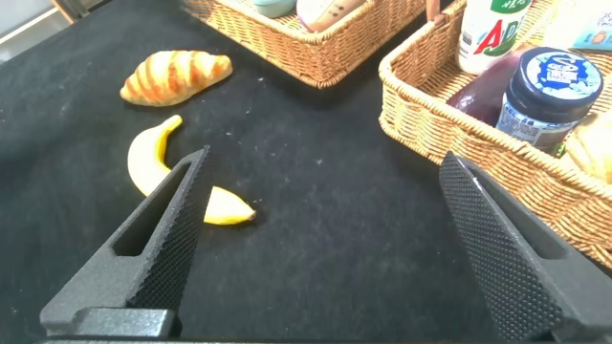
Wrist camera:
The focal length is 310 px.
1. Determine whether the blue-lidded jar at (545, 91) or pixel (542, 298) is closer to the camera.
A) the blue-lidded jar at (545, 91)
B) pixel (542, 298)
B) pixel (542, 298)
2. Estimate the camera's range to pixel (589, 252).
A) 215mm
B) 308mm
A) 215mm
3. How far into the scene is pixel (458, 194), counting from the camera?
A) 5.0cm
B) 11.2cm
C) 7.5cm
B) 11.2cm
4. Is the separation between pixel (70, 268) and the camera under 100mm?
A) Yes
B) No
B) No
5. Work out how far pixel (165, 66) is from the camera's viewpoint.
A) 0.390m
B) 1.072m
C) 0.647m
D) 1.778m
A) 0.390m
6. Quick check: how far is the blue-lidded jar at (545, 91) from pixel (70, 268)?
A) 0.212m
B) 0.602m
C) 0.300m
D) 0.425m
D) 0.425m
